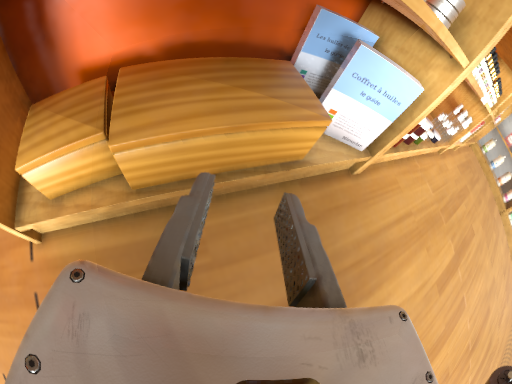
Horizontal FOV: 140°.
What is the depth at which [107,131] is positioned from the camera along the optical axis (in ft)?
0.708

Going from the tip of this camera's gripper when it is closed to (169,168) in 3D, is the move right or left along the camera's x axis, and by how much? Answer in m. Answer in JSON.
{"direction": "left", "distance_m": 0.109}

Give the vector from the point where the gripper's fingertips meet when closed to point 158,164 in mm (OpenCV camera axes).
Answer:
(-118, -34, 101)

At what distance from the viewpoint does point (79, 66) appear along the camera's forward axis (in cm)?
26.0

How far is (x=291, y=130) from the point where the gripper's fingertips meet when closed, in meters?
0.168

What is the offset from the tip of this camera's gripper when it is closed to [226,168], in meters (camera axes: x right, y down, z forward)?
(-0.039, -0.035, 0.174)

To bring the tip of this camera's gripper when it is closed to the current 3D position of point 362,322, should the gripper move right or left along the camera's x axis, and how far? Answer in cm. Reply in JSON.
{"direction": "right", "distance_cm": 3.7}

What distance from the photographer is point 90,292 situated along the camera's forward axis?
3.2 cm

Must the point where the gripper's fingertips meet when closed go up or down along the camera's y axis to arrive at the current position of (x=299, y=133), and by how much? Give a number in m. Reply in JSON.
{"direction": "up", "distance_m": 0.084}

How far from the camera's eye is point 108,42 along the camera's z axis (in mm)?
254

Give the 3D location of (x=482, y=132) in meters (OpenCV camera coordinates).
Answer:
(2.128, -0.559, 1.077)

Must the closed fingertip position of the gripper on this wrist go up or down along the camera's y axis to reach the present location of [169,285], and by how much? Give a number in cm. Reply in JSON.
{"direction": "down", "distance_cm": 2.9}

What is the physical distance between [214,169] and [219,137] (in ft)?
0.250

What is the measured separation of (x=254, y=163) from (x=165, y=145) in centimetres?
15.4

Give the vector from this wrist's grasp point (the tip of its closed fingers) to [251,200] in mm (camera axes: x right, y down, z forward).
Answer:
(-2, 18, 276)

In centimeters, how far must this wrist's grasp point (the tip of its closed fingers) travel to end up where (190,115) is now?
13.6

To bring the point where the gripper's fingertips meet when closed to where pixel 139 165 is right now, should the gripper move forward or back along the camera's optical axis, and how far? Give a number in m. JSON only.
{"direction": "forward", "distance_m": 0.086}

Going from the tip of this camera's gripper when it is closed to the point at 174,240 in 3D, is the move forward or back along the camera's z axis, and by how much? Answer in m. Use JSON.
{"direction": "back", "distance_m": 0.075}

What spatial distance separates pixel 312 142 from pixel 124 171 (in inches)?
11.24

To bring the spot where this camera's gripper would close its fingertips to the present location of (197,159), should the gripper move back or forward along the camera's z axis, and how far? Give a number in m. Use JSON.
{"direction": "forward", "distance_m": 0.124}
